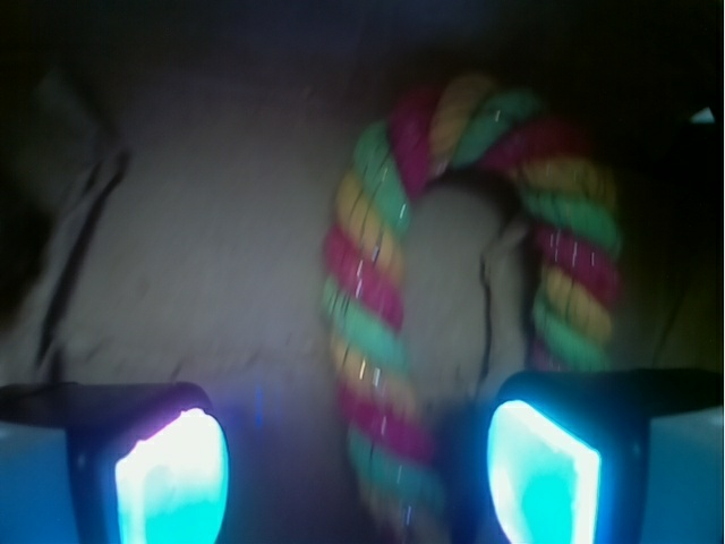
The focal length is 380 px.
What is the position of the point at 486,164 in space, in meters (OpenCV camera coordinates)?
(0.031, -0.024, 0.080)

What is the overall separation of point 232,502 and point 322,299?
47 millimetres

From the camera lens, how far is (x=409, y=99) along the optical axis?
78 millimetres

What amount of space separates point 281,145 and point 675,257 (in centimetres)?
10.9

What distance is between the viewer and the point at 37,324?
0.07m

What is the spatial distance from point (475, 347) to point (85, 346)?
3.41 inches

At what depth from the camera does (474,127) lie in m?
0.07

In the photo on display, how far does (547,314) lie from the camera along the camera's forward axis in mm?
83

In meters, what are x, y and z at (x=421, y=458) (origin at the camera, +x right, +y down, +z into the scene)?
(0.016, 0.037, 0.076)

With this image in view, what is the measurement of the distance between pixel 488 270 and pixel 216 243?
0.06 meters

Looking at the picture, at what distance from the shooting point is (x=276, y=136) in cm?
8.3

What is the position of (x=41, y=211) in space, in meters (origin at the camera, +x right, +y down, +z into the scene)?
(-0.060, -0.013, 0.070)

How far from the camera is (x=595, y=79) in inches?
3.30

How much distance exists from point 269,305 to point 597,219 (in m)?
0.07

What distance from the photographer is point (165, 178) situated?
77mm

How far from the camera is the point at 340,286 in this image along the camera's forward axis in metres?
0.08

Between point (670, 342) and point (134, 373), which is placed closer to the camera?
point (134, 373)

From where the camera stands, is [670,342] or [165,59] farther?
[670,342]

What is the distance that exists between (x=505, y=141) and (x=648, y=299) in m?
0.07

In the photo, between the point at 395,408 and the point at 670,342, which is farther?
the point at 670,342

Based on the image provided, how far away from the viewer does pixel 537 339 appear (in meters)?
0.09
